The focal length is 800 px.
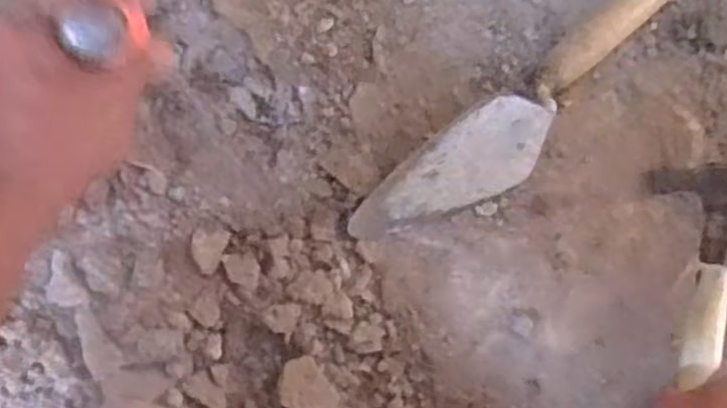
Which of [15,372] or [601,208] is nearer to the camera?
[15,372]

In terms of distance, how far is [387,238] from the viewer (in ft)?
1.85

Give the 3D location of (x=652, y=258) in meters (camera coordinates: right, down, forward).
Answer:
(0.217, 0.041, 0.586)

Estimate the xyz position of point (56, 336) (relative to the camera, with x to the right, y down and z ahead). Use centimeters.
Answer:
(-20.0, 8.7, 52.6)

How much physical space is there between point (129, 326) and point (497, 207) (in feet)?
0.87

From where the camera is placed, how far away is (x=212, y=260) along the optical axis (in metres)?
0.54

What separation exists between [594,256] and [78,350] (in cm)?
36.6

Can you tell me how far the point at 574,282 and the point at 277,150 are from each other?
23.5 centimetres

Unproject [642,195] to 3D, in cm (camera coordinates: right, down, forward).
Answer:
(21.2, -0.7, 59.5)

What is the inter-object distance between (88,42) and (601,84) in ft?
1.24

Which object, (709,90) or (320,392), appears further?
(709,90)

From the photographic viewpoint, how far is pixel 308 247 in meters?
0.56

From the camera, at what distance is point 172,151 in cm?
56.4

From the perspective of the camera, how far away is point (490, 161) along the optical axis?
21.75 inches

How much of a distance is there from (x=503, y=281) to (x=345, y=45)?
0.20m

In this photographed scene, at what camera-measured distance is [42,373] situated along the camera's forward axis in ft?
1.74

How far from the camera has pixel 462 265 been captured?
572 millimetres

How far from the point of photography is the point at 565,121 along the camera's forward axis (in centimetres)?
58.8

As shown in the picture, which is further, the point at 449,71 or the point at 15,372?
the point at 449,71

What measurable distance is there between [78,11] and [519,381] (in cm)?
37.6

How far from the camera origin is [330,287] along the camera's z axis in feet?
1.78
